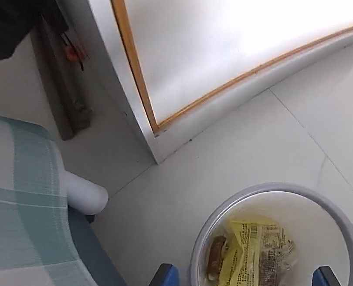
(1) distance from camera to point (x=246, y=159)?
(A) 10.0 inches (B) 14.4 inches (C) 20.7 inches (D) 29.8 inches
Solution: C
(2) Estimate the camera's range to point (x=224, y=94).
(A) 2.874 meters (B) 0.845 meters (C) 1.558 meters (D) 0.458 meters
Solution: D
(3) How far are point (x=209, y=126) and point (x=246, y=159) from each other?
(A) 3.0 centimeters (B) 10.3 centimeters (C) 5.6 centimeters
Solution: B
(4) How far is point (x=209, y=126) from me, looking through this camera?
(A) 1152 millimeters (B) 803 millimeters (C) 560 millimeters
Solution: C
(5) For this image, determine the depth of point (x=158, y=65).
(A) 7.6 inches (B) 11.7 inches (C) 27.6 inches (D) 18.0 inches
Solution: B
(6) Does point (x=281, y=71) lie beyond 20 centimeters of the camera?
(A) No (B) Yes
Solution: B
